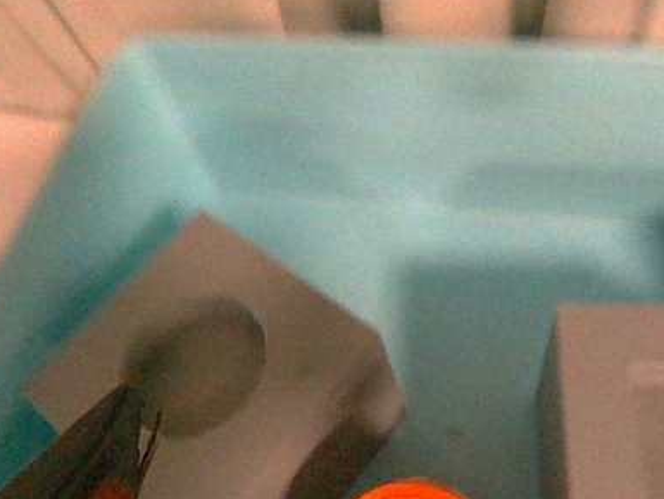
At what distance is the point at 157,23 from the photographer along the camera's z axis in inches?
12.10

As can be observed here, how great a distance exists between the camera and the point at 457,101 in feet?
0.91

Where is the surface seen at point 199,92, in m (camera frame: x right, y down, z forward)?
(-0.059, -0.070, 0.307)

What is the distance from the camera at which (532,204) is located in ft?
1.04

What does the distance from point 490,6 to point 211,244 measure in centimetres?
13.9

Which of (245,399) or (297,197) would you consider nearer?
(245,399)

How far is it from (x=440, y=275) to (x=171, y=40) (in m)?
0.16

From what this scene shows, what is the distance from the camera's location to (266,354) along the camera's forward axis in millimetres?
225

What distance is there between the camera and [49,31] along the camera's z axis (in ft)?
1.11

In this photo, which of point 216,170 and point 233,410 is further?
point 216,170

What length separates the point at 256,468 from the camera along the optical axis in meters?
0.21

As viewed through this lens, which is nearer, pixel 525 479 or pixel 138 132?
pixel 525 479

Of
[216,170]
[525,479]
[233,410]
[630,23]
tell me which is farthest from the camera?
[216,170]

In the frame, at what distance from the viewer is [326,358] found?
22.1 centimetres

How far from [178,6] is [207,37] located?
0.02 m

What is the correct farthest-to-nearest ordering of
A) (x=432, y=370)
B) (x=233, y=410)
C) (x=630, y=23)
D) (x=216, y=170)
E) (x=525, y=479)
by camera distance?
1. (x=216, y=170)
2. (x=432, y=370)
3. (x=525, y=479)
4. (x=630, y=23)
5. (x=233, y=410)

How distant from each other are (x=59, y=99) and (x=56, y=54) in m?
0.04

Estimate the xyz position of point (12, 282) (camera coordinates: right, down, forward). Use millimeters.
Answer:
(-117, 12, 253)

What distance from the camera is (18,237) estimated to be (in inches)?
10.03

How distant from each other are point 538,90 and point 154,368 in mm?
175

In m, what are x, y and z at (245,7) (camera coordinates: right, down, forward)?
(-0.037, -0.104, 0.293)

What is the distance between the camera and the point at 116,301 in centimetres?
24.9

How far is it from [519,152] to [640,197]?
57 mm
